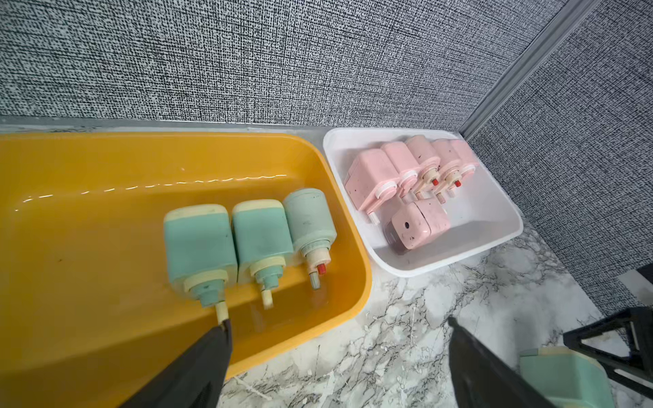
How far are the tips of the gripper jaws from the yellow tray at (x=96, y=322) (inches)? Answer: 10.0 in.
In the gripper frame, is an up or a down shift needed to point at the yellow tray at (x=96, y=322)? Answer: Down.
